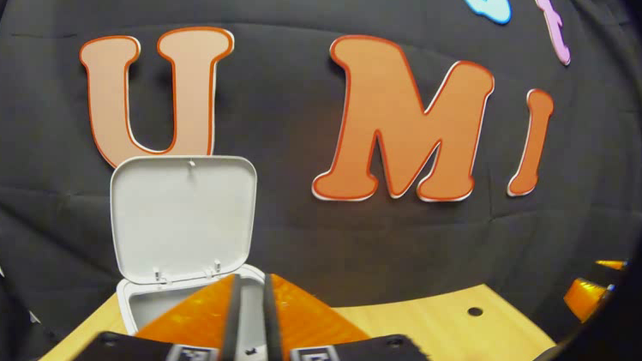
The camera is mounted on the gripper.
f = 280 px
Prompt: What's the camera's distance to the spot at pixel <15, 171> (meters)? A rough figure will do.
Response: 0.29 meters

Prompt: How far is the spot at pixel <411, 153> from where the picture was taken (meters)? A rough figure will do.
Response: 0.49 meters

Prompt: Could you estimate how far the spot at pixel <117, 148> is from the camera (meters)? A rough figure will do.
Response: 0.39 meters

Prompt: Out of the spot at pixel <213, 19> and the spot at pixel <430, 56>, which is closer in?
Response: The spot at pixel <213, 19>

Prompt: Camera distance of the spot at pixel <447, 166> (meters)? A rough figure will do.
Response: 0.51 meters

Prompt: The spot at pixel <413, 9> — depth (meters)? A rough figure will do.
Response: 0.42 meters

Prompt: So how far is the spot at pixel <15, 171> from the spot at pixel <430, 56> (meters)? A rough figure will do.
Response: 0.88 meters

